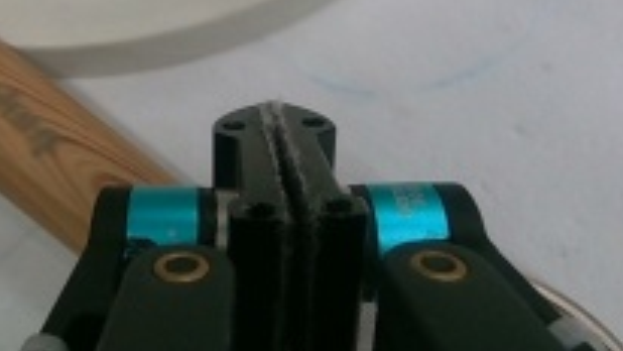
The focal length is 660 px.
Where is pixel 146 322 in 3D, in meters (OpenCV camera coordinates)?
(-0.015, 0.013, 0.059)

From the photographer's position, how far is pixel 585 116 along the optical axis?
0.14m

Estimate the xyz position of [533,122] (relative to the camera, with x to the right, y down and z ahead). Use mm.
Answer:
(44, -11, 141)

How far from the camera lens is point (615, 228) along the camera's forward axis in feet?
0.44

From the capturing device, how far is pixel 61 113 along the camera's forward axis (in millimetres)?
113

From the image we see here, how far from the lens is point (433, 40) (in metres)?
0.15

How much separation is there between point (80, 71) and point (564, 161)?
0.336ft

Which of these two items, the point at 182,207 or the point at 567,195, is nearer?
the point at 182,207

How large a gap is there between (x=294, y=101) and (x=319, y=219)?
0.07m

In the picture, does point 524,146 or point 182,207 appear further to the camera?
point 524,146

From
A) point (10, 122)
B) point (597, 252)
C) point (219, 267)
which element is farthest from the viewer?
point (597, 252)

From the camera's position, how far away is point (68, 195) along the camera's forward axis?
0.11 metres

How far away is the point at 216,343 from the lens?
5.8 cm

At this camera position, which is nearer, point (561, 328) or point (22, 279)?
point (561, 328)

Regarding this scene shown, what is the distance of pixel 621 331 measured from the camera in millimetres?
127

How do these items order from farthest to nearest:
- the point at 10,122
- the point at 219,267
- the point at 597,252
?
the point at 597,252 → the point at 10,122 → the point at 219,267

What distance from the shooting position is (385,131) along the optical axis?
140 millimetres

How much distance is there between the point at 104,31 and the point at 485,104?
3.19 inches

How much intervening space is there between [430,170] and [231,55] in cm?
4.9

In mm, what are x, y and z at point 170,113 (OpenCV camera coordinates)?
(-31, -14, 141)

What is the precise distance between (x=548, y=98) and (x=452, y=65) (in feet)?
0.07

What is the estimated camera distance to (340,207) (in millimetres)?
78
